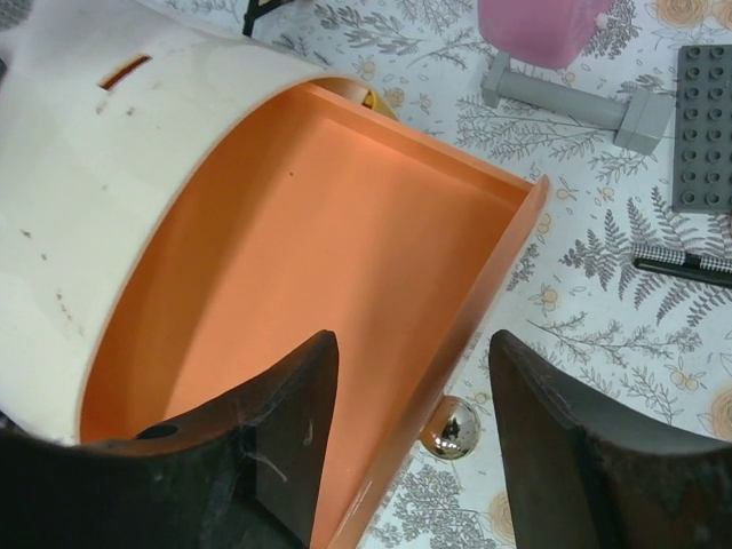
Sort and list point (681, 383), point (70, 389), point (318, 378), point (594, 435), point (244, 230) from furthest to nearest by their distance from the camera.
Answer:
1. point (681, 383)
2. point (244, 230)
3. point (70, 389)
4. point (318, 378)
5. point (594, 435)

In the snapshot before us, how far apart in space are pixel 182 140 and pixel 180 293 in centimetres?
8.5

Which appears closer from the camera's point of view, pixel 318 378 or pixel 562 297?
pixel 318 378

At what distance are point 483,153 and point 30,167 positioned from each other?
304 millimetres

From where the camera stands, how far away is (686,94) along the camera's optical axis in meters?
0.342

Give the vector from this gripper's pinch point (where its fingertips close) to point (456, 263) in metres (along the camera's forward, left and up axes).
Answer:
(0.055, -0.024, 0.024)

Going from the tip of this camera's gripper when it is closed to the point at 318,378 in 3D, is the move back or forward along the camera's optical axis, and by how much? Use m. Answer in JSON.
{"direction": "back", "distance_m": 0.026}

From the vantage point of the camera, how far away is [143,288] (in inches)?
8.97

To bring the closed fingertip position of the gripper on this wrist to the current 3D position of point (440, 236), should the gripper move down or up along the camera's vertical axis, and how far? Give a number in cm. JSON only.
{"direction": "up", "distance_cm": 3.6}

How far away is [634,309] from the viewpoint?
34.4 centimetres

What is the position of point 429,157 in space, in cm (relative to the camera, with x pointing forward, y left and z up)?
(20.6, -2.7, 4.9)

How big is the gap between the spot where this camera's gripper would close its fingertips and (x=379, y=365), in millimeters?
61

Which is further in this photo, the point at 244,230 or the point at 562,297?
the point at 562,297

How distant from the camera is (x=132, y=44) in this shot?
20.4 centimetres

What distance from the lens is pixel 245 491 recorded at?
2.89 inches

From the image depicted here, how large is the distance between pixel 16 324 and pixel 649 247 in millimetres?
363

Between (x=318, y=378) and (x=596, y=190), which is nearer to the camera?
(x=318, y=378)

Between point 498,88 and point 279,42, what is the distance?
0.215 metres

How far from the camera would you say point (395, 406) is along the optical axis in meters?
0.200

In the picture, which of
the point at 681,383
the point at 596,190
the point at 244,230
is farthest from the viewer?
the point at 596,190

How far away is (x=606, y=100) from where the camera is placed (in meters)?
0.347

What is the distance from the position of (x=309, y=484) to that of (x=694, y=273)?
0.330 meters

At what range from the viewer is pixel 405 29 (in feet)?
1.411

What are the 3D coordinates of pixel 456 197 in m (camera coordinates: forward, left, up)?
(0.209, -0.039, 0.033)

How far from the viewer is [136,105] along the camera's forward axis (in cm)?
18.4

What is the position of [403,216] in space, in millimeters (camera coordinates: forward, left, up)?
(215, -17, 25)

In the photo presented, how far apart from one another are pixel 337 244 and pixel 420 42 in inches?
11.09
